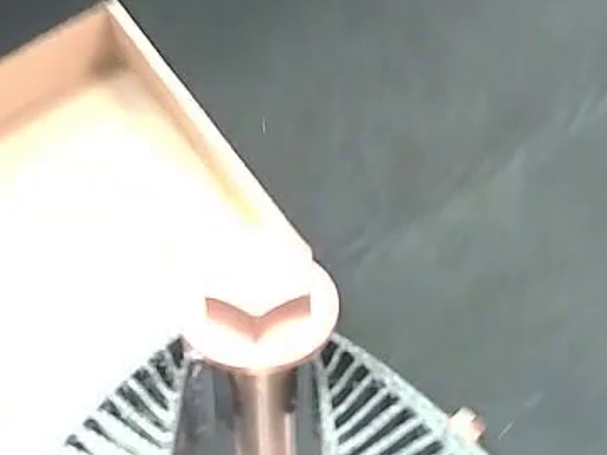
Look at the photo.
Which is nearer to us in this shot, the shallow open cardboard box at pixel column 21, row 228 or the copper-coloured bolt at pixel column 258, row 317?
the copper-coloured bolt
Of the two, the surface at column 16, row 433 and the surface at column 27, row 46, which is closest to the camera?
the surface at column 16, row 433
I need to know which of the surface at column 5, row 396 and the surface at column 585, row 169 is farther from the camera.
the surface at column 585, row 169
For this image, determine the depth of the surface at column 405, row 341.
37.2 cm
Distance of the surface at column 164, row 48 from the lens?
41.5 cm
